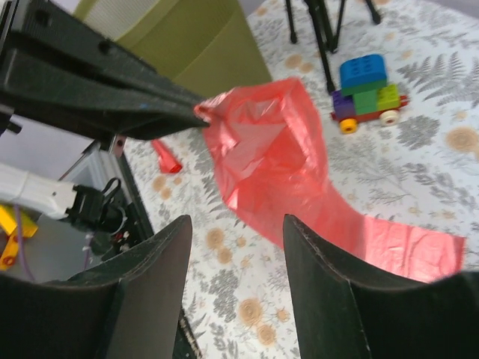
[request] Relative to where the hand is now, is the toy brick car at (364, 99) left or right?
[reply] right
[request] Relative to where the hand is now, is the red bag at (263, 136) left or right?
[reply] right
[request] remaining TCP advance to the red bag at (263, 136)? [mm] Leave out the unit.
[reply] 60
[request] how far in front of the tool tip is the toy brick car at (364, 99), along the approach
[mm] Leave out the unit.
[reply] 303
